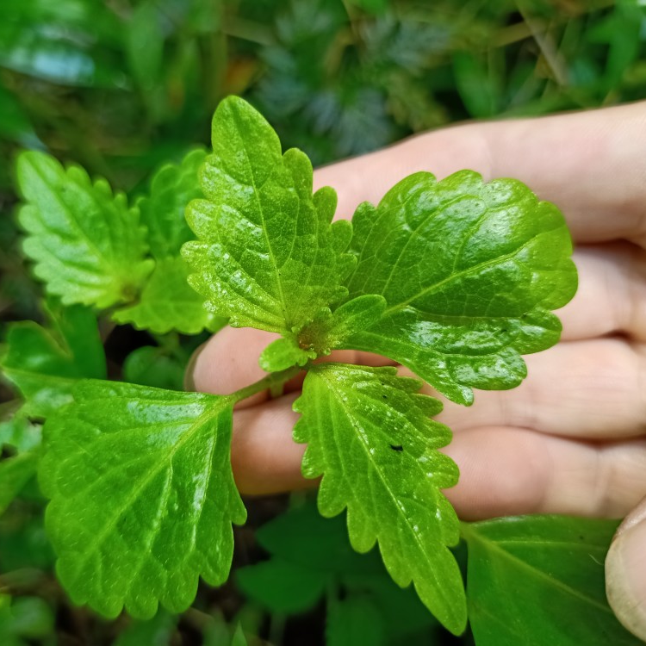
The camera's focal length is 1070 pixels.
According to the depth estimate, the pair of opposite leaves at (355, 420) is 15.7 cm from the camera.
